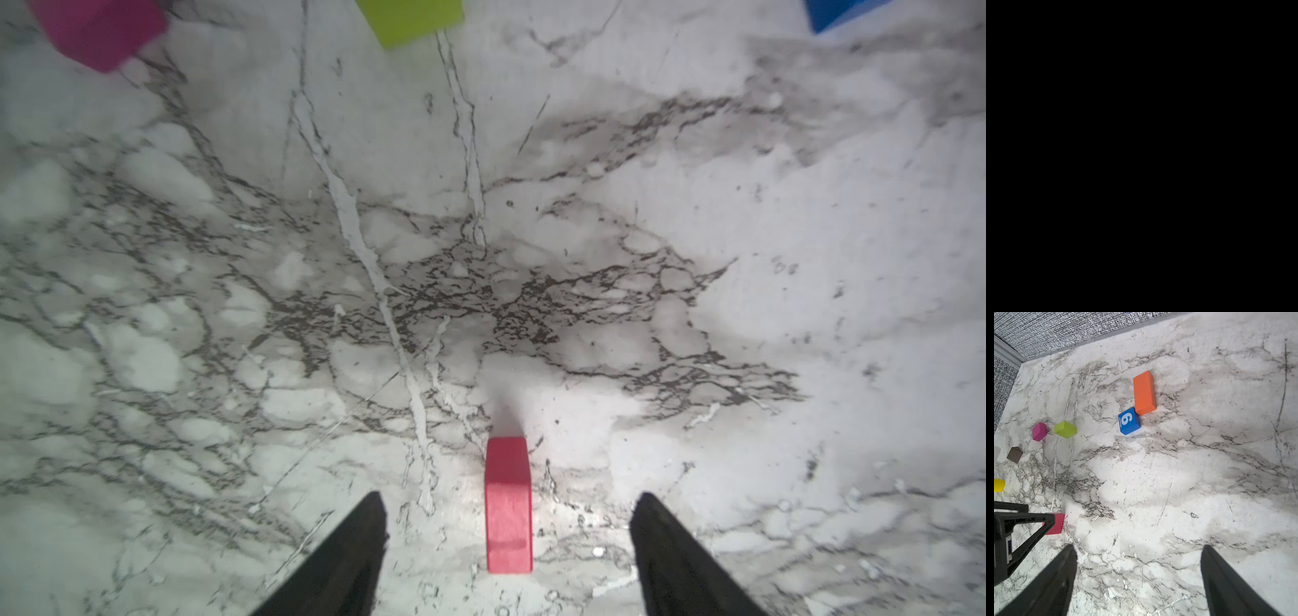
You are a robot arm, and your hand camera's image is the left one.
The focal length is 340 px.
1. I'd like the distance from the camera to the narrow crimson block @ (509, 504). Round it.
11cm
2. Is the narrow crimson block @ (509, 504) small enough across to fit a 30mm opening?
yes
